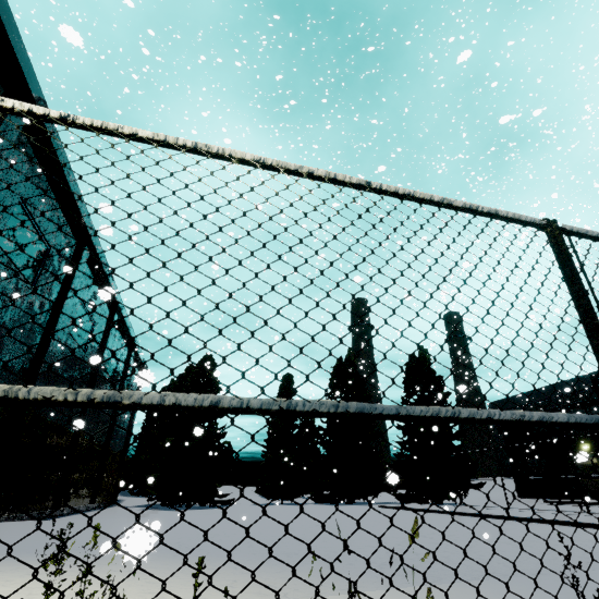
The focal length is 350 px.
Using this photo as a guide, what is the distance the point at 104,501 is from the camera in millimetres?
38141

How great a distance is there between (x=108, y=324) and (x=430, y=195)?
33.4m

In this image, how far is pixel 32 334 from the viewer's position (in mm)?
18900

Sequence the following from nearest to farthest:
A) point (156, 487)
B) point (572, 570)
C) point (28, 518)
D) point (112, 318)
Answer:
1. point (572, 570)
2. point (28, 518)
3. point (112, 318)
4. point (156, 487)

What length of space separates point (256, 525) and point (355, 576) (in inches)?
360

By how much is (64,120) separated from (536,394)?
273 feet

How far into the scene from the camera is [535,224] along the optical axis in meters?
2.78

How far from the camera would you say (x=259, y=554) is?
277 inches

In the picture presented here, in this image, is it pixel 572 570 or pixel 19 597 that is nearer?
pixel 19 597

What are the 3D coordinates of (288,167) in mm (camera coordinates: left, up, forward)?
(70, 892, 2377)

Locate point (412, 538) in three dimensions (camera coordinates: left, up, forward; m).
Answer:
(-0.49, -1.04, 1.48)

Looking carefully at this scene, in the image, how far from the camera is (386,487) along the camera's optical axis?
1168 inches

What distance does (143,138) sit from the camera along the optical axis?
86.4 inches

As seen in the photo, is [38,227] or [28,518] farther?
[28,518]

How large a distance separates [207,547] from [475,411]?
872 centimetres

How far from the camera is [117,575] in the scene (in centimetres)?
558

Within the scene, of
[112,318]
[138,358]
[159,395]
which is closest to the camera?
[159,395]

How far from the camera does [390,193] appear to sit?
2.52 meters

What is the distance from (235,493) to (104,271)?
4127 centimetres

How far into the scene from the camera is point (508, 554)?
6484mm

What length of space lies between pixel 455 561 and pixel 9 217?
65.2 ft

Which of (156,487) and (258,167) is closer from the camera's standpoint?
(258,167)

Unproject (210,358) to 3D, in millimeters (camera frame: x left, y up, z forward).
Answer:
(9847, -6700, 39593)
